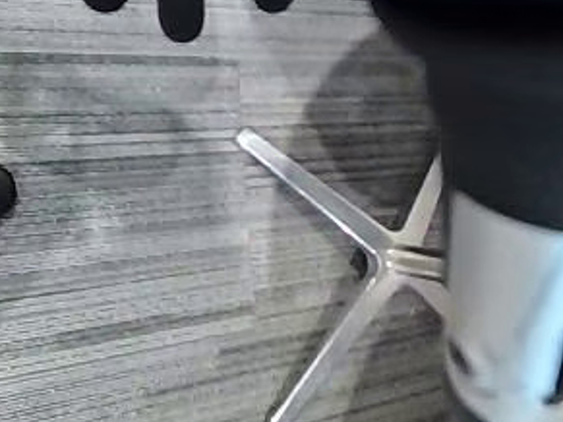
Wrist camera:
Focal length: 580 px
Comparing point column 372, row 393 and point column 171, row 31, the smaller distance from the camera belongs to point column 171, row 31.
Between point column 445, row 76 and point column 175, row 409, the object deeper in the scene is point column 175, row 409.
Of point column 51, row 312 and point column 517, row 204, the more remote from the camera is point column 51, row 312.
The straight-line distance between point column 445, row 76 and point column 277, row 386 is 67.1 centimeters.
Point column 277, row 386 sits 69.7 centimeters from the camera.
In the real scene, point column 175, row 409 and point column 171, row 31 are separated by 54.7 centimeters, point to point.
